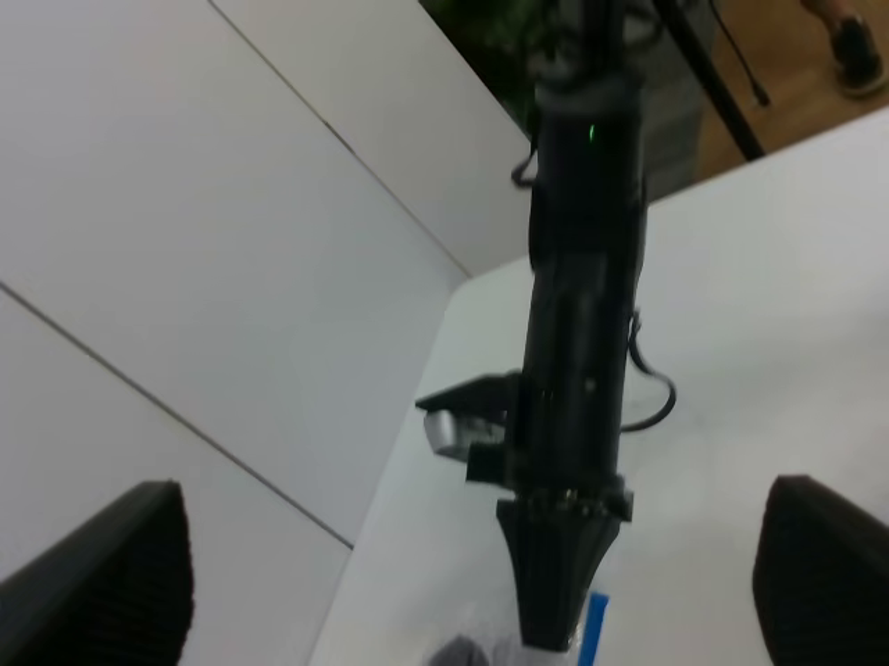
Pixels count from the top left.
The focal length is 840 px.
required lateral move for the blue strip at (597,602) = Right
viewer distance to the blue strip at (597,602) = 48.0 cm
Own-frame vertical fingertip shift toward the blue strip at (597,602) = Down
